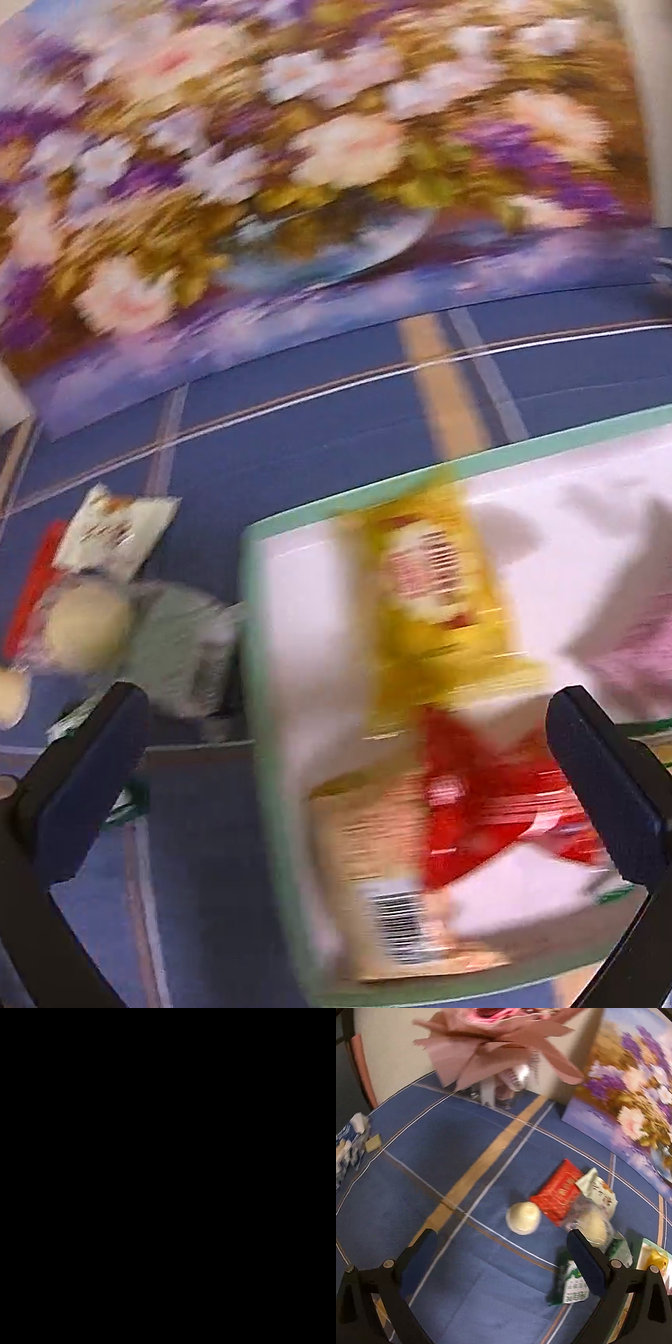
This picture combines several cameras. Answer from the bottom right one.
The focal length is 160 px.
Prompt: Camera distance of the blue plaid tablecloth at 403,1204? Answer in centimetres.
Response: 20.6 cm.

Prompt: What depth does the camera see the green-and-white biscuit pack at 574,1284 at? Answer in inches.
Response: 6.0 in.

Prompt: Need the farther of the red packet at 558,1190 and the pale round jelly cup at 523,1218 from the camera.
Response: The red packet.

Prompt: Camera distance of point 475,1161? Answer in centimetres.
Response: 26.0 cm.

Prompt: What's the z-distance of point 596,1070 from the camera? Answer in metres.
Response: 0.231 m.

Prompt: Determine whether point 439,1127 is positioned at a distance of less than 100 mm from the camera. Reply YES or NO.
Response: NO.

